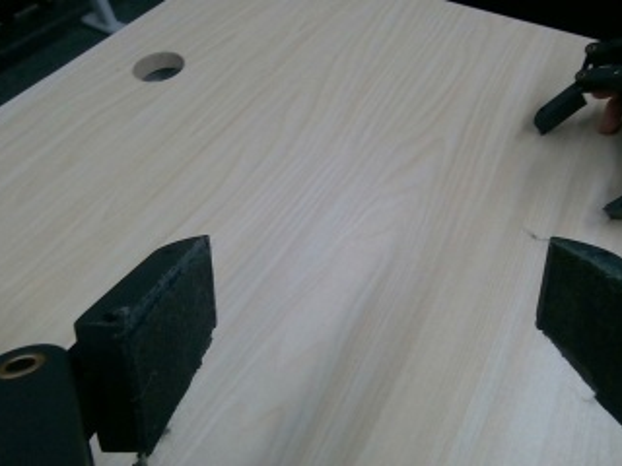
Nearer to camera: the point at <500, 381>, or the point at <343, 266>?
The point at <500, 381>

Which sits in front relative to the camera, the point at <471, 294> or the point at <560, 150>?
The point at <471, 294>

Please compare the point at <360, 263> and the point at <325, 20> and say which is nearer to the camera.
The point at <360, 263>

